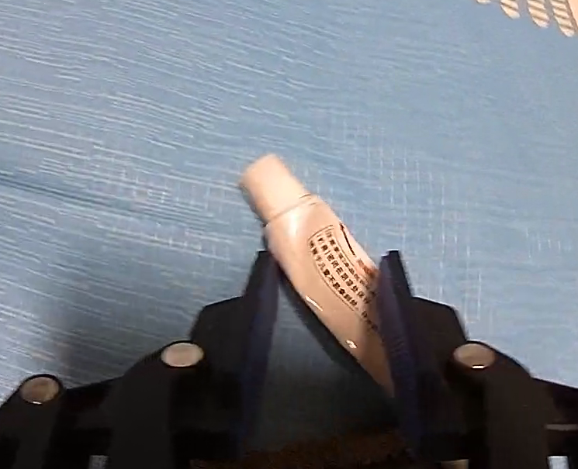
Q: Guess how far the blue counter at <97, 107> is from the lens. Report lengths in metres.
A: It's 0.133 m away.
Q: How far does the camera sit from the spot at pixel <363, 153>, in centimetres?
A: Maybe 14.2 cm.
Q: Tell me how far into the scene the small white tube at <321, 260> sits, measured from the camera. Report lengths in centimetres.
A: The small white tube at <321, 260> sits about 12.4 cm away.
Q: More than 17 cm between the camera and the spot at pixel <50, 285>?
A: no
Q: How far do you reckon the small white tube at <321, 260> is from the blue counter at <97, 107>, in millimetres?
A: Somewhere around 80 mm.
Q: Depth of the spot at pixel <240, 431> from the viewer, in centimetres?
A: It's about 7.4 cm away.
